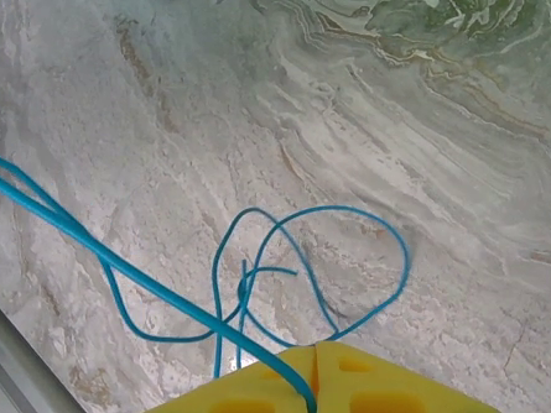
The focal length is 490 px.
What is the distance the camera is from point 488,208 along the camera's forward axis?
0.200 meters

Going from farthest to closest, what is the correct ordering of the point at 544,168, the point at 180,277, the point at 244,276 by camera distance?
the point at 180,277 > the point at 244,276 > the point at 544,168

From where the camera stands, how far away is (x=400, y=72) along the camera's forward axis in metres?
0.234

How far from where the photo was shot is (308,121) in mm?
254

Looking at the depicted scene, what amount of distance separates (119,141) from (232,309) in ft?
0.475

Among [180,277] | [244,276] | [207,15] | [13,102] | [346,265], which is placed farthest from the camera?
[13,102]

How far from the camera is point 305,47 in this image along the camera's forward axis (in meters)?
0.266

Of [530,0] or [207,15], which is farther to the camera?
[207,15]

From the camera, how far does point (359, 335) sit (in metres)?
0.216

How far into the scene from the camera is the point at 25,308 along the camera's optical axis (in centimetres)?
33.4

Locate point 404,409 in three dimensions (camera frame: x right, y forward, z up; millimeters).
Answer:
(19, 71, -30)

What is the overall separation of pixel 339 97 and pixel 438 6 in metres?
0.066

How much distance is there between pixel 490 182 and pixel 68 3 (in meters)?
0.356

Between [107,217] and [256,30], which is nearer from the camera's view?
[256,30]

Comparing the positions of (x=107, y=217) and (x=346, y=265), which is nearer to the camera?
(x=346, y=265)

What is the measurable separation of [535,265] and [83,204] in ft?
0.889

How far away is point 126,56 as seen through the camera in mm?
341

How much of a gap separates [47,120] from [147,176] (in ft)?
0.399

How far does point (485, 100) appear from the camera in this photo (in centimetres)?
21.0

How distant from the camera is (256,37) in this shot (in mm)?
286

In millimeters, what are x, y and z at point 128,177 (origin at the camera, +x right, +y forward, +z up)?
(-93, 313, 19)

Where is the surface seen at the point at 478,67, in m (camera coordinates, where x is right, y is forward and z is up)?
(0.094, 0.215, 0.065)

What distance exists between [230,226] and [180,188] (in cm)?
4.6
